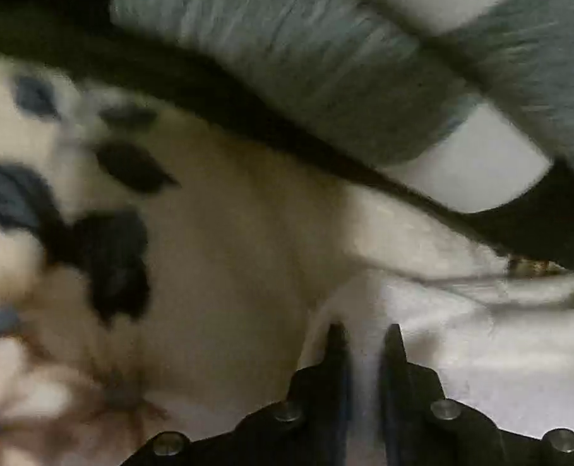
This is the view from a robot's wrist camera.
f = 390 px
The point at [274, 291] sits 11.7 centimetres from the camera.
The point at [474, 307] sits 12.8 centimetres from the camera.
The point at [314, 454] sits 6.9 centimetres from the camera.
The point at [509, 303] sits 13.5 centimetres from the camera.
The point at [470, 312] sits 12.7 centimetres from the camera.
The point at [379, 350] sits 10.9 centimetres from the camera.
